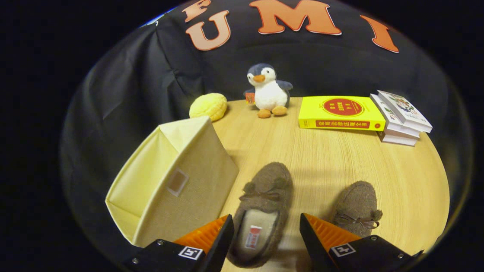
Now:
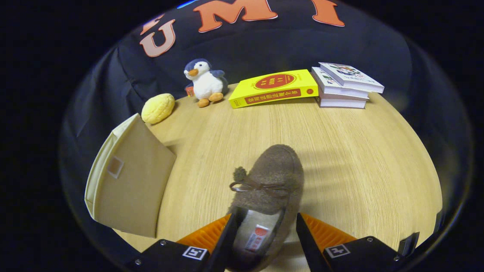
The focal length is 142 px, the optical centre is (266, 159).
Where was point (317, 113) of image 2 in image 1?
[379, 148]
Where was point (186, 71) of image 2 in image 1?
[250, 75]
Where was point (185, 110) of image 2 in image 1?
[240, 116]
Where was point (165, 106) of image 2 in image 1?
[219, 108]
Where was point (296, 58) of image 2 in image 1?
[355, 80]
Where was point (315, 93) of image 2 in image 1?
[381, 128]
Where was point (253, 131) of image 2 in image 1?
[326, 158]
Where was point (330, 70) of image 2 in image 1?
[391, 103]
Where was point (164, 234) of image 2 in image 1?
hidden
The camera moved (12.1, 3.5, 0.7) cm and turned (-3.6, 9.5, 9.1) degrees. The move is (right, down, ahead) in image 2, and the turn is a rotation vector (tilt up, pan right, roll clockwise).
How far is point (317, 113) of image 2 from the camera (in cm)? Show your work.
In image 1: (379, 148)
Lens distortion: too large to triangulate
Depth by eye: about 34.3 cm
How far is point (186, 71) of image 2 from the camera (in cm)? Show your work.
In image 1: (250, 75)
Lens distortion: too large to triangulate
Depth by eye: about 35.0 cm
